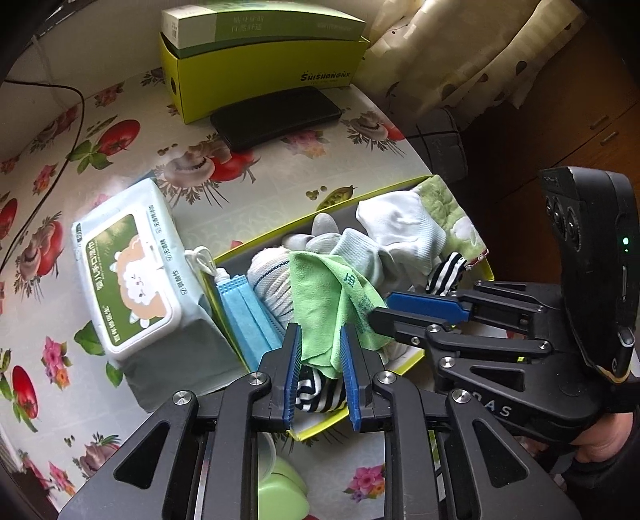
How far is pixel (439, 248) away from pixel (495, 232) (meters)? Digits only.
0.855

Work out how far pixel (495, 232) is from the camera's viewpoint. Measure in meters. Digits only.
0.801

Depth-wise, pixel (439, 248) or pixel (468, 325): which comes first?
pixel (439, 248)

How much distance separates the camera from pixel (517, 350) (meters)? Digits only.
0.082

